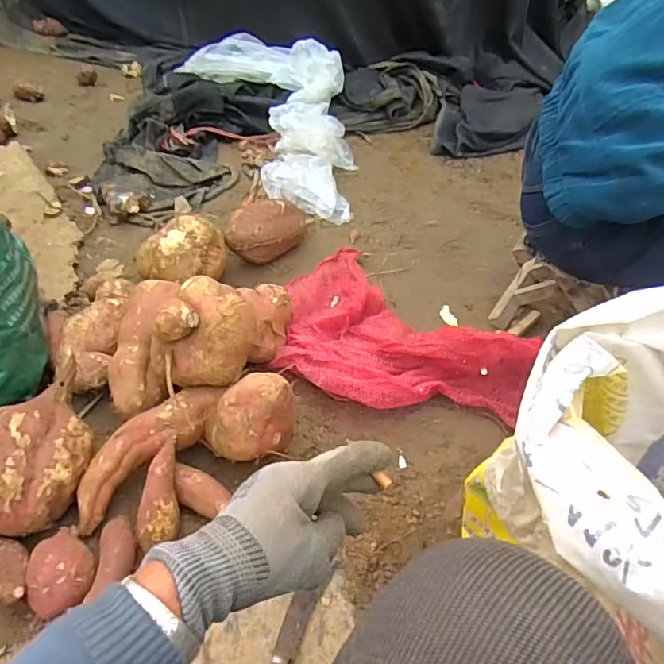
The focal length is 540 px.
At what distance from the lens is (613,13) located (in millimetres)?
733

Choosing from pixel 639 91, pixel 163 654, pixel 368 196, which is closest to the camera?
pixel 163 654

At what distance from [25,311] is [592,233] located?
0.863 meters

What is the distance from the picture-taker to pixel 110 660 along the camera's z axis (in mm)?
262

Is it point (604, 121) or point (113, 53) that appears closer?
point (604, 121)

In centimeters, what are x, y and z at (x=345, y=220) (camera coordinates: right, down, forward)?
(3.4, -27.5, 132.8)

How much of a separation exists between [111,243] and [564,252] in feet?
3.278

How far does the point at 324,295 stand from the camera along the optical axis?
1.116 meters

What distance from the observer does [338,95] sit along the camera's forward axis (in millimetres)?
1679

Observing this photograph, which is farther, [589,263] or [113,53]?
[113,53]

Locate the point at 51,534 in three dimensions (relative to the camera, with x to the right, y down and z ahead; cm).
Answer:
(-39.0, 28.1, 74.7)

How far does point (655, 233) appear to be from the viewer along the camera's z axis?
688 millimetres

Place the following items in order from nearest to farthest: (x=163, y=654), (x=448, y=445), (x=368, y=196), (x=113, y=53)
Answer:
(x=163, y=654)
(x=448, y=445)
(x=368, y=196)
(x=113, y=53)

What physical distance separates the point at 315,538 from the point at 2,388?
707 mm

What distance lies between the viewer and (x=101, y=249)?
1.252m

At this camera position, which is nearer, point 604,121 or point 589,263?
point 604,121

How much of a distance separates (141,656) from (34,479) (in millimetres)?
536

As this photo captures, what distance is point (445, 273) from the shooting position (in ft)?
3.851

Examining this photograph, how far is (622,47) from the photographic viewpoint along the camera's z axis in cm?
66.2

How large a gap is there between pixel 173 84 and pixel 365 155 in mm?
605

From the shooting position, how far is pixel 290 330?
39.16 inches

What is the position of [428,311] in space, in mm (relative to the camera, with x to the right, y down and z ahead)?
(192, -40, 1070)

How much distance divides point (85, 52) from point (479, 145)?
1.708 meters
